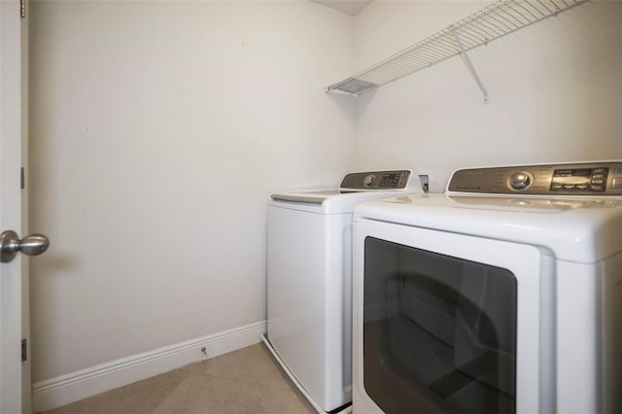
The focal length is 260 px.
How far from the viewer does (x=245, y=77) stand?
165cm

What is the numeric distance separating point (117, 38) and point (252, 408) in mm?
1910

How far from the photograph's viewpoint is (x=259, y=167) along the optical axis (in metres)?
1.71

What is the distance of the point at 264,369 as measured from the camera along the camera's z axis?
147cm

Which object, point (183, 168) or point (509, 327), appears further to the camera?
point (183, 168)

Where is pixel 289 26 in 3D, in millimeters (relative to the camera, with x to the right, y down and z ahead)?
(-151, -1245, 1795)

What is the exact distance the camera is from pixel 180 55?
1.45 metres

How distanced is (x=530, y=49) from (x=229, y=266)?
189 cm

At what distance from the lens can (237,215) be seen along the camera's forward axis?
5.43ft

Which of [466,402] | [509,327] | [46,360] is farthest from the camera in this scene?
[46,360]

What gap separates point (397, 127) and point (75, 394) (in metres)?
2.30

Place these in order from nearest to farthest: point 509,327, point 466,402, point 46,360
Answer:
point 509,327, point 466,402, point 46,360

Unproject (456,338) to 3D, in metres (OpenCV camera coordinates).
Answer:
(0.39, 0.36, 0.70)

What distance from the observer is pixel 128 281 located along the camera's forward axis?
137cm

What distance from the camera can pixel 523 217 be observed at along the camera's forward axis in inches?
21.9

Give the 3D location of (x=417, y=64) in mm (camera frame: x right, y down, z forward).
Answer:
(651, -872, 1591)

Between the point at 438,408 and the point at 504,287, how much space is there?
43cm

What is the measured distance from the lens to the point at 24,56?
1007 mm

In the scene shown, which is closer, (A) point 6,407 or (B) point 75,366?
(A) point 6,407

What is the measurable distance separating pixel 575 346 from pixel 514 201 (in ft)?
1.46

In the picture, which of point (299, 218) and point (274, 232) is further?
point (274, 232)

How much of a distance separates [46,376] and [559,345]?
191 cm

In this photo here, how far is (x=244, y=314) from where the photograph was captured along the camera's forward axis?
1.70 metres
